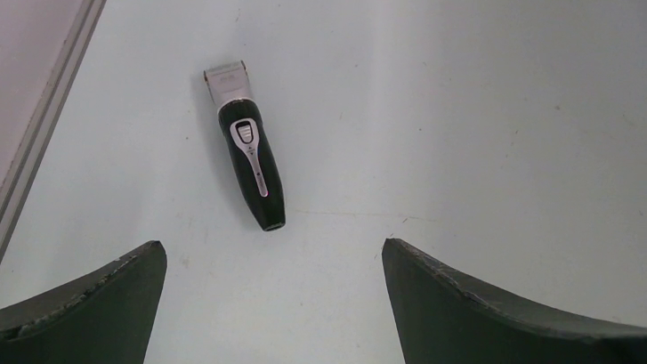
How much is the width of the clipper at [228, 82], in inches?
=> 1.4 inches
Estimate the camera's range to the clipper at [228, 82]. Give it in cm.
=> 37.9 centimeters
